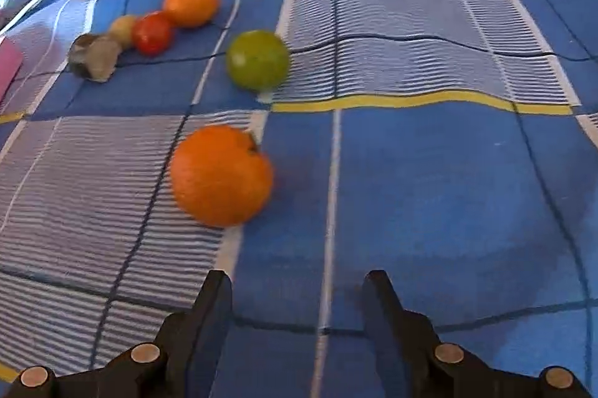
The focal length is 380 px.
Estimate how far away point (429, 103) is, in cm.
17.6
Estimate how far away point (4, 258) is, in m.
0.151
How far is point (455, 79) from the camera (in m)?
0.185
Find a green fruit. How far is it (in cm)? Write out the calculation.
Position in the image: (257, 58)
Edge pixels: (226, 61), (289, 61)
Size in the image = 289 - 226 = 63 px
True size: about 3.2 cm
Distance from the camera = focal length * true size / size in the image = 380 * 3.2 / 63 = 19.3 cm
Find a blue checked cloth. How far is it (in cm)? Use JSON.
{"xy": [520, 123], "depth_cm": 16.3}
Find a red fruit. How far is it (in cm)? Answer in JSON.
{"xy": [153, 30], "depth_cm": 22.7}
